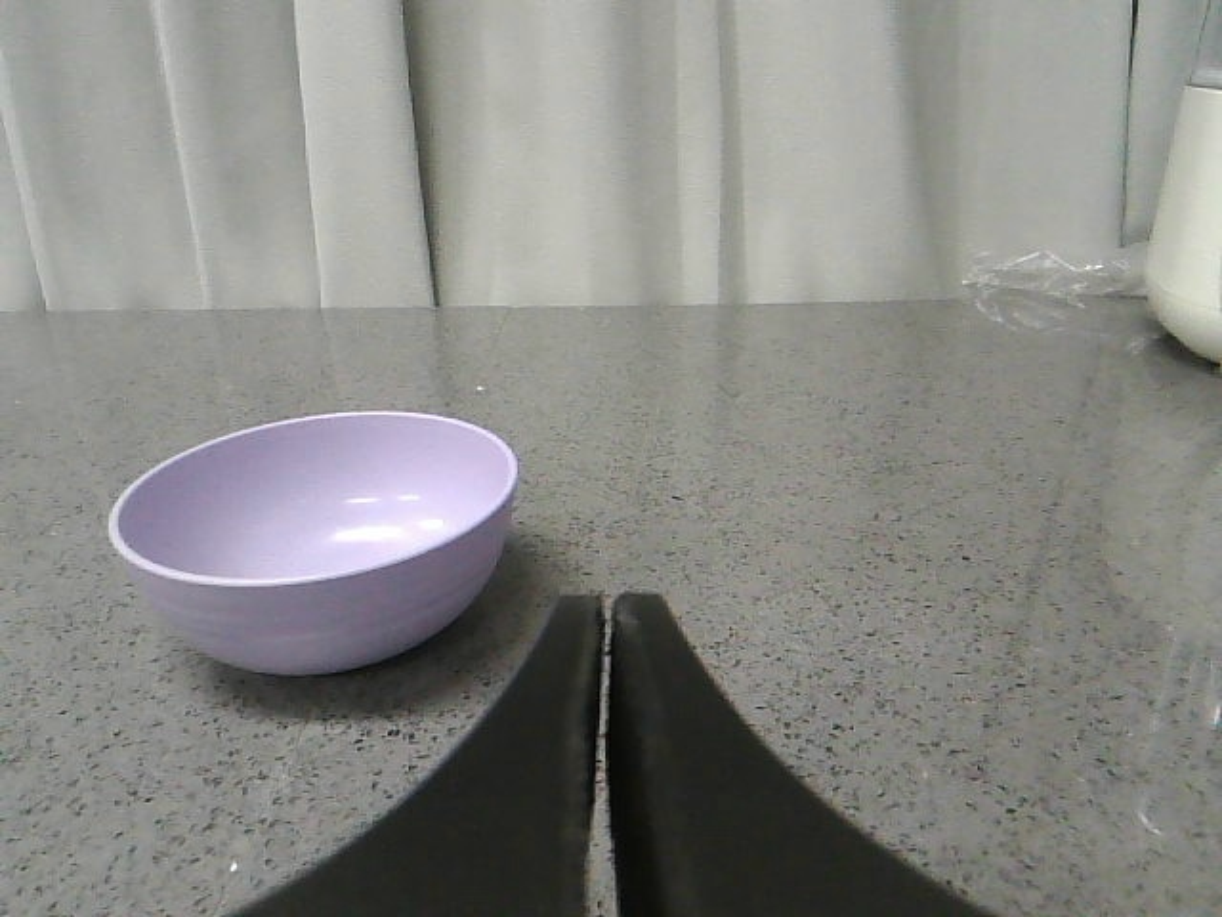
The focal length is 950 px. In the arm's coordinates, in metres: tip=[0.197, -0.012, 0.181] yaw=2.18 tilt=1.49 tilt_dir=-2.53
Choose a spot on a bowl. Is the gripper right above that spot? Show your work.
Bowl: pixel (316, 537)
Where the gripper would land: below the picture
Error right in the picture ≈ -0.115 m
Error up in the picture ≈ 0.224 m
Picture right, in the arm's axes = (cos(yaw), sin(yaw)) = (cos(2.18), sin(2.18)) = (-0.572, 0.820)
Picture up, in the arm's axes = (-sin(yaw), cos(yaw)) = (-0.820, -0.572)
Move = error right · picture right + error up · picture up = -0.115 · (-0.572, 0.820) + 0.224 · (-0.820, -0.572) = (-0.118, -0.222) m
New position = tip + move = (0.197, -0.012) + (-0.118, -0.222) = (0.079, -0.234) m
Length of the move = √((-0.118)² + (-0.222)²) = 0.251 m
Lined up (within 0.02 m)? 0.251 ≥ 0.02, so no
